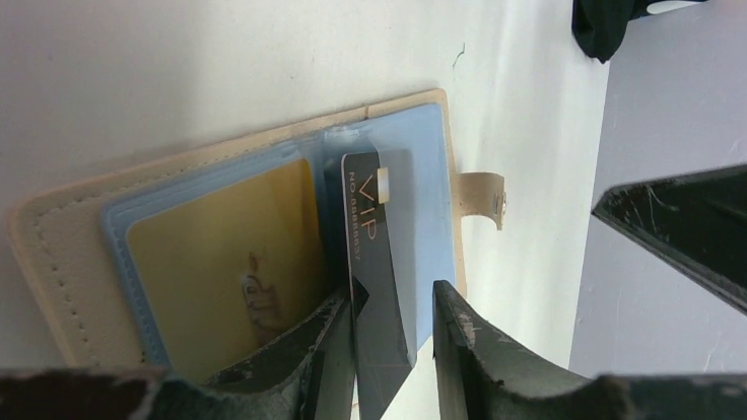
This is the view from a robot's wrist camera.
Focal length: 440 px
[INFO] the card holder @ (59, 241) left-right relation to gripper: left
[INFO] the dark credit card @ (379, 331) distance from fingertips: 15 mm
